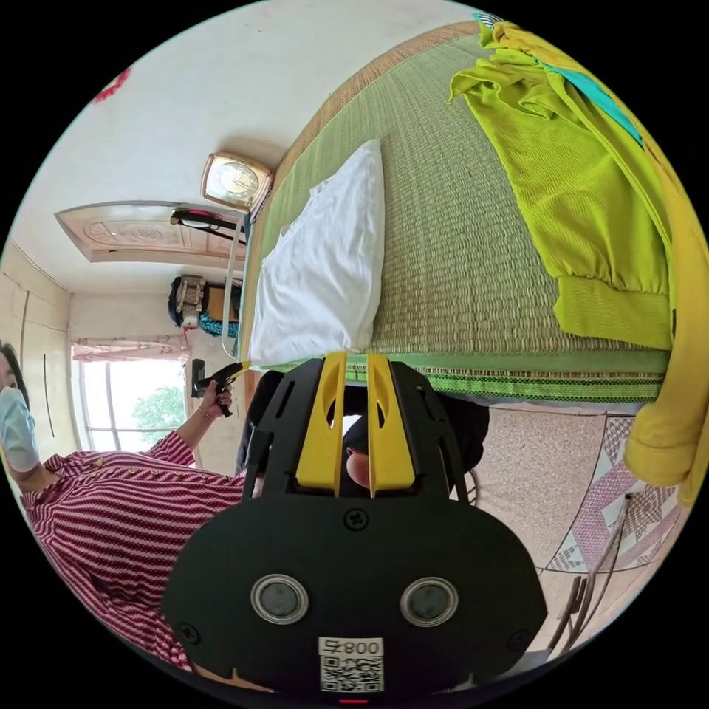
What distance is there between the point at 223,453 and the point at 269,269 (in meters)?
3.56

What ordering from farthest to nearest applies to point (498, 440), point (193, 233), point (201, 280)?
1. point (201, 280)
2. point (193, 233)
3. point (498, 440)

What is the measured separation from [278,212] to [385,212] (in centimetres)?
66.3

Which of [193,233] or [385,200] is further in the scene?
[193,233]

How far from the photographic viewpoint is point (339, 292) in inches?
11.89

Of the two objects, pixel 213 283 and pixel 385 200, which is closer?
pixel 385 200

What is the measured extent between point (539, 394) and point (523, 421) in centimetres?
63.8

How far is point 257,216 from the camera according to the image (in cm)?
98.0

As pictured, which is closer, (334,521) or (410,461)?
(334,521)

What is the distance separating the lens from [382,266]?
0.25m

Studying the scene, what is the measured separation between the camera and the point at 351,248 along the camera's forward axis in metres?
0.28

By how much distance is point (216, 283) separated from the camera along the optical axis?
231.7cm

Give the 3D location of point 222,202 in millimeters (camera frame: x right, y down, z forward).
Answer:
(-837, -968, 905)

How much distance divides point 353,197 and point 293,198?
0.43 meters

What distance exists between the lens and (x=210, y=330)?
8.344ft

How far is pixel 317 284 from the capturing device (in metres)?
0.36

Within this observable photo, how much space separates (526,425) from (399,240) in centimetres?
71.2

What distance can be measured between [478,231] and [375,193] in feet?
0.57

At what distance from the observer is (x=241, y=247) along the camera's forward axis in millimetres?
1713

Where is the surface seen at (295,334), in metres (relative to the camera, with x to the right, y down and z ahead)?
(-0.131, -0.050, 0.424)

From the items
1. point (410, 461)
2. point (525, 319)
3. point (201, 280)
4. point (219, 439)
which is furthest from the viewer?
point (219, 439)

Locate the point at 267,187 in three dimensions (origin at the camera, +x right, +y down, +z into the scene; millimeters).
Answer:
(-469, -893, 807)

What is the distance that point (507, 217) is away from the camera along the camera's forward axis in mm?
130
